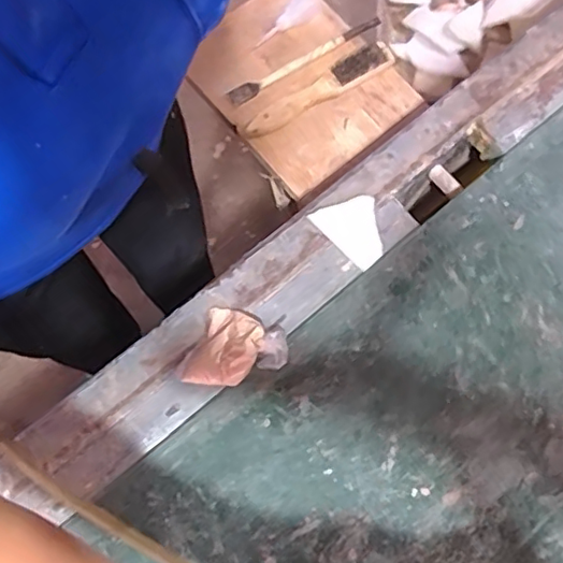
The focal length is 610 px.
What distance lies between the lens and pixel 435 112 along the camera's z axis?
58.3 cm

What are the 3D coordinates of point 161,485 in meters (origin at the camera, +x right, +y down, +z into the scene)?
(-0.095, 0.162, 0.485)

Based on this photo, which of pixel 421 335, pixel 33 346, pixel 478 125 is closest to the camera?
pixel 421 335

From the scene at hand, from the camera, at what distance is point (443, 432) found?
0.493 meters

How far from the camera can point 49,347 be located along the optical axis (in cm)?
68.9

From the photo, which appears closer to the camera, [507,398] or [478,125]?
[507,398]

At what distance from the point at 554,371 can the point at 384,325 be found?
14.9 cm

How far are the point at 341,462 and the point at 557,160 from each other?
1.113 feet

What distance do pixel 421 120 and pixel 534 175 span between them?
4.60 inches

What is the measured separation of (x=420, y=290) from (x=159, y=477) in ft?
0.874

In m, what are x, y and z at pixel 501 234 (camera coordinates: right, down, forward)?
(0.197, -0.041, 0.540)

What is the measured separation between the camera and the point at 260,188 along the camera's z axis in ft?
4.159

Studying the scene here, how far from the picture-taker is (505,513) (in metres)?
0.473

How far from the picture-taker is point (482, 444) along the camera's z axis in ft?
1.601

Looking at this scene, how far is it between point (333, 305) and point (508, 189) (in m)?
0.194

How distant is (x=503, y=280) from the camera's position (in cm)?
52.8

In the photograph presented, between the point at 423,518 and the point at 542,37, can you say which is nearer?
the point at 423,518

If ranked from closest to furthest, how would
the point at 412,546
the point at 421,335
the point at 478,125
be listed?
the point at 412,546
the point at 421,335
the point at 478,125

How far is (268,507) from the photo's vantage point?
48.0 cm

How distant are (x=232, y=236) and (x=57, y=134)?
0.992m

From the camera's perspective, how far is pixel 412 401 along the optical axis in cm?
50.2

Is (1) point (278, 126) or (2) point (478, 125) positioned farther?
(1) point (278, 126)

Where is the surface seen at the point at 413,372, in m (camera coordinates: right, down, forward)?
(0.111, 0.077, 0.508)
